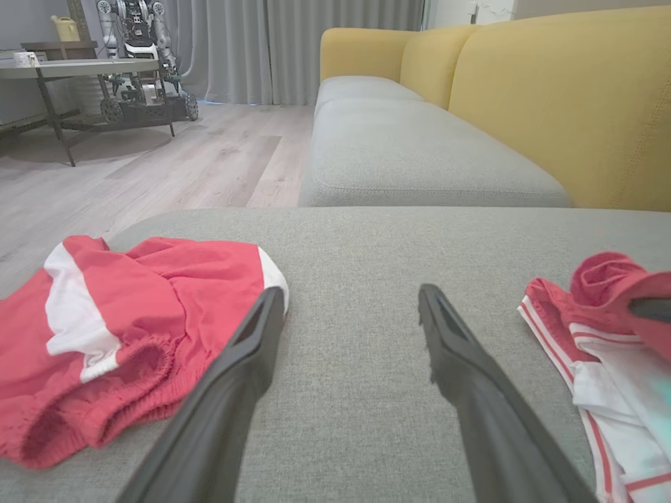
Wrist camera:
**Question:** How far are point x=9, y=193 and the yellow backrest at x=601, y=106 from each other? Round it. Use a full sentence.
**Answer:** The actual distance between point x=9, y=193 and the yellow backrest at x=601, y=106 is close to 202 cm.

**Question:** Depth reading at the yellow backrest at x=601, y=106? Round it. Use a full sentence.
**Answer:** From the viewpoint of this photo, the yellow backrest at x=601, y=106 is 62 cm away.

**Question:** What's the range from the camera to point x=408, y=392? Round it. Use a full sentence.
**Answer:** The estimated depth of point x=408, y=392 from the camera is 22 cm.

**Question:** Which is the far one, point x=9, y=193 or point x=649, y=237? Use a full sentence.
**Answer:** Out of point x=9, y=193 and point x=649, y=237, the one further from the camera is point x=9, y=193.

**Question:** Check: point x=166, y=61 nearer than 100 cm to camera? Write 1 for yes and 0 for no.
**Answer:** 0

